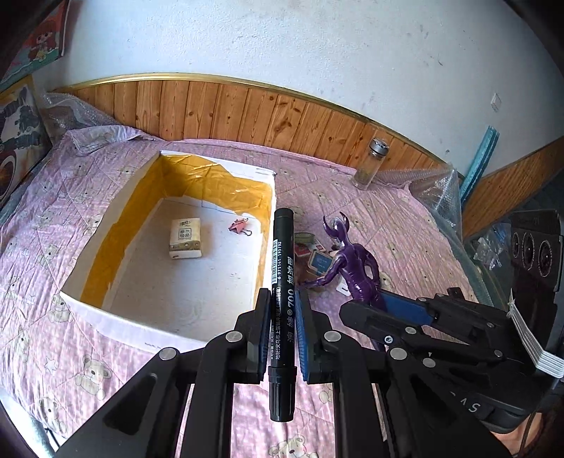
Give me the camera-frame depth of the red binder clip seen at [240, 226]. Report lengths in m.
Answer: About 0.424 metres from the camera.
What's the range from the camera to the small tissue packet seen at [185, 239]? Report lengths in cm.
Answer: The camera is 33.6 centimetres from the small tissue packet seen at [185, 239].
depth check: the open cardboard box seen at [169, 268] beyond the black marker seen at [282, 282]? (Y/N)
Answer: Y
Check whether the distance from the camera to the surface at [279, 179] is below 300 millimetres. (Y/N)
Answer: N
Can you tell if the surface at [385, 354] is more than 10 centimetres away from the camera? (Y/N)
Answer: N
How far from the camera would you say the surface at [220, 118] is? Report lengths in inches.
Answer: It's about 23.0 inches away.
